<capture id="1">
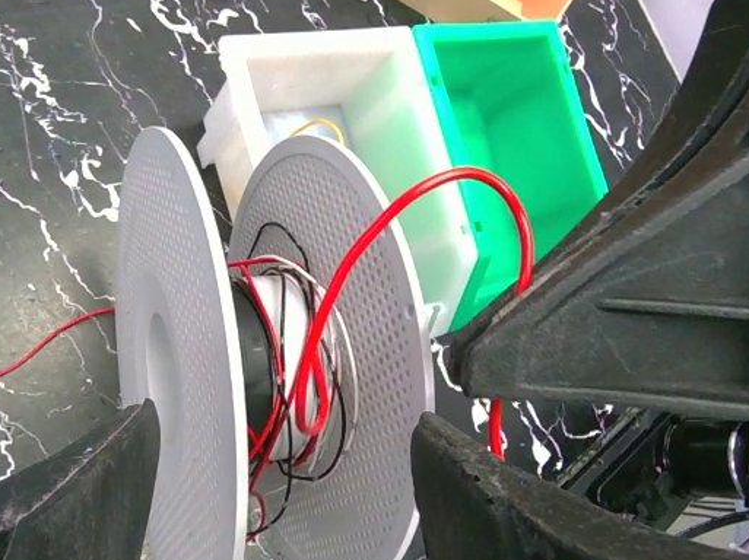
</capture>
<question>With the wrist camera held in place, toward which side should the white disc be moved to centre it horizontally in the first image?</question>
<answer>right</answer>
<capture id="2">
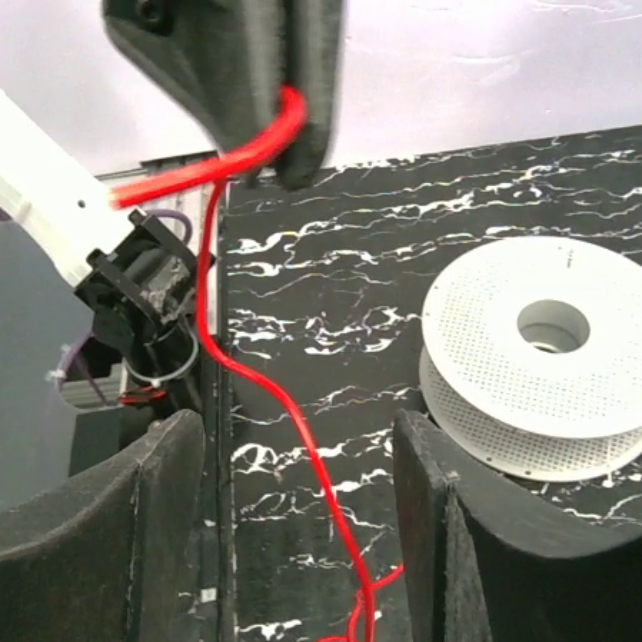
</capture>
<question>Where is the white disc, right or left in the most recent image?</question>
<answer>right</answer>
